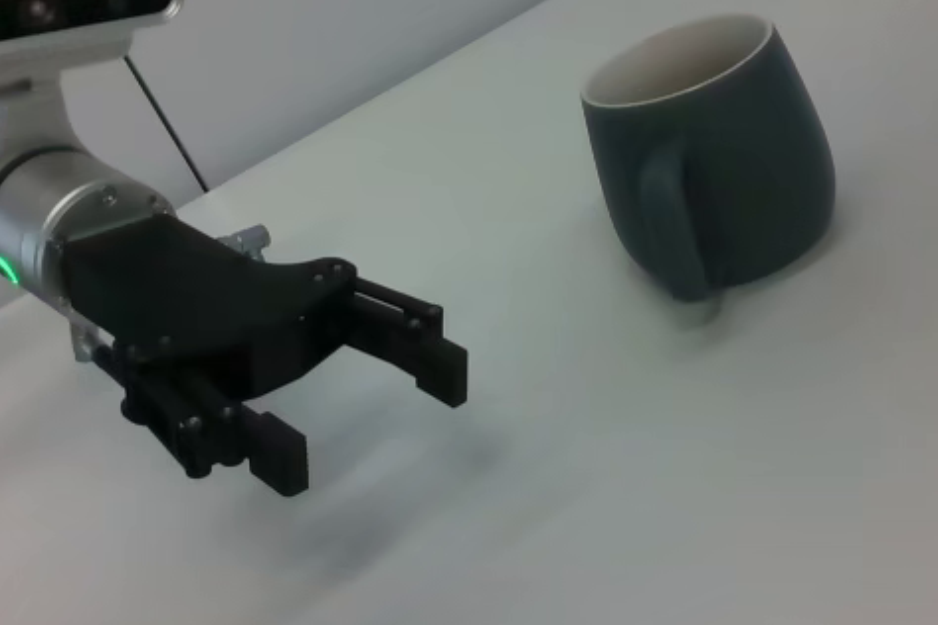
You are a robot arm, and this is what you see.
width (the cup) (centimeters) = 9
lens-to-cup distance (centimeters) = 45
